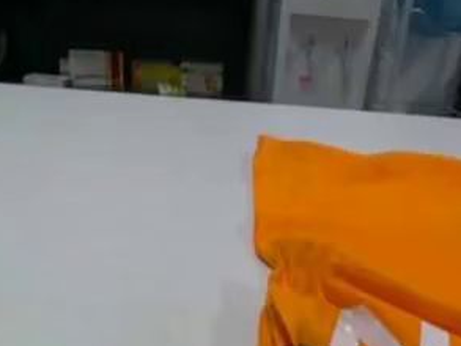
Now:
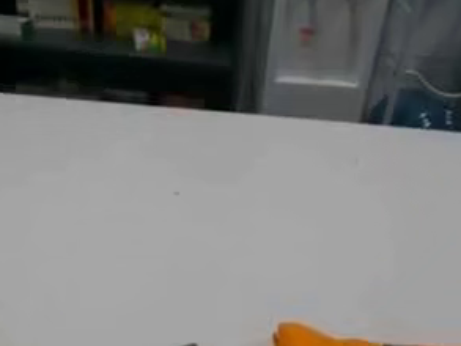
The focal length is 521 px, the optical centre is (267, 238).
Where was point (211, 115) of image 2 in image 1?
[229, 103]
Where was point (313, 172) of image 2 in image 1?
[297, 130]
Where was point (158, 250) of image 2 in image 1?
[200, 158]
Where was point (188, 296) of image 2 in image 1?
[219, 174]
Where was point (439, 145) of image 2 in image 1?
[385, 120]
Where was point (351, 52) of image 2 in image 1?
[344, 94]
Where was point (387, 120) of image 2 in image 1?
hidden
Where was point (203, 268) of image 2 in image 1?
[228, 165]
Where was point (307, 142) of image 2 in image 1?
[293, 116]
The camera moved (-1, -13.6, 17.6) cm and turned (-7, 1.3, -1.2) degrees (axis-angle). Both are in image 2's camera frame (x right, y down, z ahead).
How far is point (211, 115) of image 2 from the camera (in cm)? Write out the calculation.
In image 1: (229, 103)
Lens distortion: small
Corrected for the turn = (229, 103) rotated by (7, -1.3, 1.2) degrees = (219, 31)
Parallax in y = 31 − 115 = -84 px
Pixels from centre = 31 − 238 = -207 px
Depth = (focal length × move down − pixels from centre × move ahead) / parallax = (521 × (-13.6) − (-207) × 17.6) / (-84) = (-7085.6 − (-3643.2)) / (-84) = -3442.4 / (-84) = 41.0 cm
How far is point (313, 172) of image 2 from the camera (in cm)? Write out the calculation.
In image 1: (297, 130)
Lens distortion: small
Corrected for the turn = (297, 130) rotated by (7, -1.3, 1.2) degrees = (289, 62)
Parallax in y = 62 − 172 = -110 px
Pixels from centre = 62 − 238 = -176 px
Depth = (focal length × move down − pixels from centre × move ahead) / parallax = (521 × (-13.6) − (-176) × 17.6) / (-110) = (-7085.6 − (-3097.6)) / (-110) = -3988 / (-110) = 36.3 cm
